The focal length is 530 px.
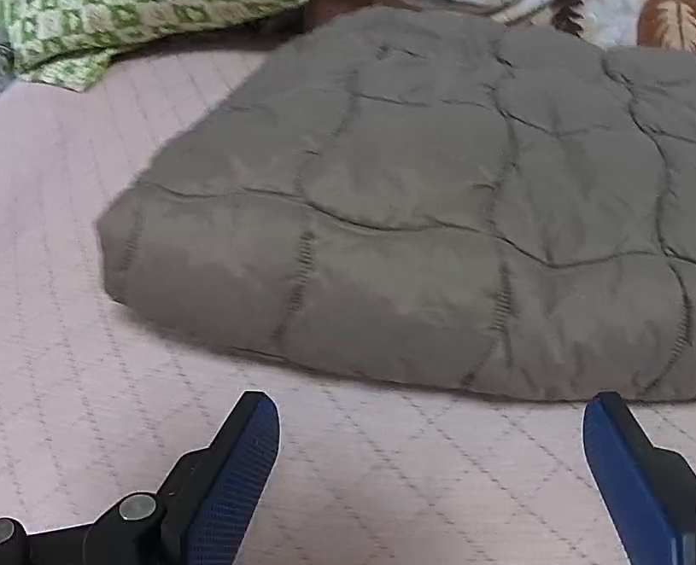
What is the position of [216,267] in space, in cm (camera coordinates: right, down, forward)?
(-6.7, -0.7, 26.0)

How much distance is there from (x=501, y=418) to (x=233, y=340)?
0.507 ft

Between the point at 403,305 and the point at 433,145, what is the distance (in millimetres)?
94

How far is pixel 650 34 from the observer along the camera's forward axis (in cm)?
48.9

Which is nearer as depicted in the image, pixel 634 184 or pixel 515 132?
pixel 634 184

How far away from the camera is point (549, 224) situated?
9.86 inches

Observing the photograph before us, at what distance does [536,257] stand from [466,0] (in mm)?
410

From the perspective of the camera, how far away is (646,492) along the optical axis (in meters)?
0.067

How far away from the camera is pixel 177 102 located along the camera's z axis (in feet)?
1.819

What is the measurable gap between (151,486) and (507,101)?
1.028 feet

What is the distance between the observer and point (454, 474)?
0.258 metres

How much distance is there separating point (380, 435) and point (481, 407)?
0.059 metres

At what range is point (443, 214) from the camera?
0.256 meters

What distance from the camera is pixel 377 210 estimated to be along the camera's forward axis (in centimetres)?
25.8

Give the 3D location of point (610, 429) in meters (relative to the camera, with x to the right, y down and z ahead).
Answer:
(0.048, 0.028, 0.086)

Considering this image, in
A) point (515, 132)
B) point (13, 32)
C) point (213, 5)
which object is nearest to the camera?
point (515, 132)

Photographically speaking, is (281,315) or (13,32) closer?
(281,315)

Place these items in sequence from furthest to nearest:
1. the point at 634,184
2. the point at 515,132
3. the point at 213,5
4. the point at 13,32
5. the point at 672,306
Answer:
the point at 13,32
the point at 213,5
the point at 515,132
the point at 634,184
the point at 672,306

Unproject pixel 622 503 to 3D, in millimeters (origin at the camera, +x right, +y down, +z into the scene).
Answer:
(45, 39, 75)

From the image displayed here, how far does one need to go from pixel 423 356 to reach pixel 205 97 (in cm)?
44.1

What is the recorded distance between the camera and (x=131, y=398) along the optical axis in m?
0.304

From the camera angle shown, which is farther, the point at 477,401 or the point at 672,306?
the point at 477,401

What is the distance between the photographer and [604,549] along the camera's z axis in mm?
213
